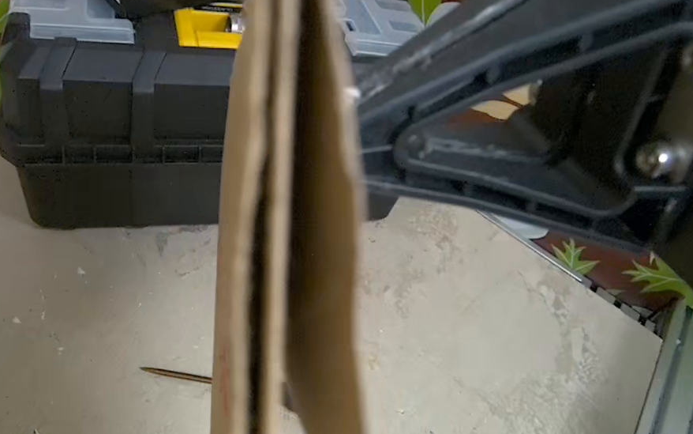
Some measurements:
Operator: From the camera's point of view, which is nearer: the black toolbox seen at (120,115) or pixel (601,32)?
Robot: Pixel (601,32).
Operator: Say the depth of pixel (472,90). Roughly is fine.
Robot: 11 cm.
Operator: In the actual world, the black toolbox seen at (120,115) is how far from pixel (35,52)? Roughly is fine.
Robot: 8 cm.
